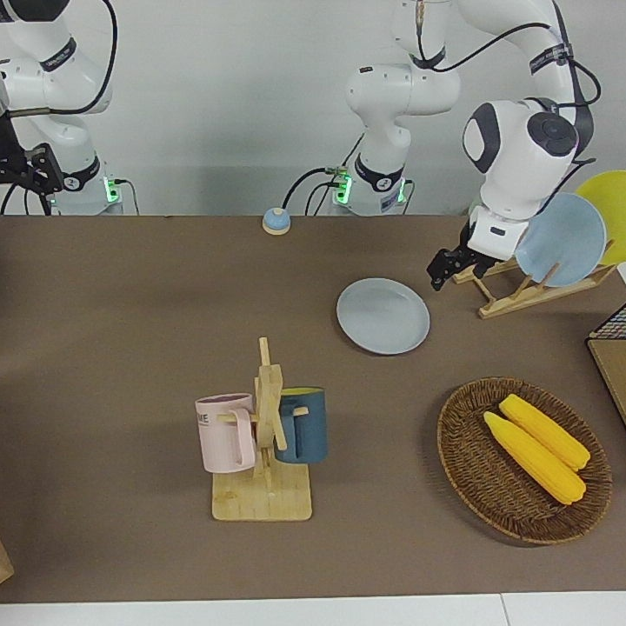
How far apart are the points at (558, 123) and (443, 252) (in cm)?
25.7
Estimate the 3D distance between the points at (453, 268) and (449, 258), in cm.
4.5
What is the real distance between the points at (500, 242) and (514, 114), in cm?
18.2
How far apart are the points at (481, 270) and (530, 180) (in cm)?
27.8
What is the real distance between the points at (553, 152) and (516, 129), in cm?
6.1
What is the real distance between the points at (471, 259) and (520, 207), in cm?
14.8
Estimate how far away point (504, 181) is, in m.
0.765
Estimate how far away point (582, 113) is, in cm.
78.6
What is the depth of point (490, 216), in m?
0.813
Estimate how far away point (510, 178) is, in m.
0.756
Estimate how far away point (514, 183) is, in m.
0.756
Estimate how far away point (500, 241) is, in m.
0.802
